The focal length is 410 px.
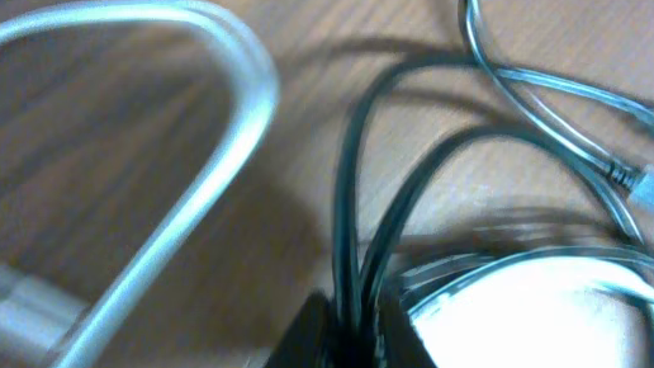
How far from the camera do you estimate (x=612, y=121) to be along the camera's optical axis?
4.70 inches

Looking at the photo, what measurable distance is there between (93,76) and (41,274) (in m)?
0.050

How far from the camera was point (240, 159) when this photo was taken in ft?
0.360

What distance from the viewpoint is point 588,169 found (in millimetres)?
119

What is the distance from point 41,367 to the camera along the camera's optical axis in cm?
10.6

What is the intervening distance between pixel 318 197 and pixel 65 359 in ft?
0.242

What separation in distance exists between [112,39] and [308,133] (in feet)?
0.181

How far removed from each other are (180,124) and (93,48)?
0.094ft

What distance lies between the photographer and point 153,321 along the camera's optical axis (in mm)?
108

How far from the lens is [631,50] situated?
12.0cm

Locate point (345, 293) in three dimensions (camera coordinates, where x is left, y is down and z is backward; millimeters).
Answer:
(-5, 26, -101)

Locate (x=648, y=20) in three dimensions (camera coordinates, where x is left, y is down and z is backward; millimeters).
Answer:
(-101, -51, -120)

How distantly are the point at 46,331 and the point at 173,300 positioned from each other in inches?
1.19

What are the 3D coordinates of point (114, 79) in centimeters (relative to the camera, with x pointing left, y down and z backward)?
(5.4, -2.7, -10.7)

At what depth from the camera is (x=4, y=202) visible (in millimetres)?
105

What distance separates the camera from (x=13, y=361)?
0.105m

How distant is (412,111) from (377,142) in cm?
1.4

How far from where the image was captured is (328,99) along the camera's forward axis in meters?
0.112
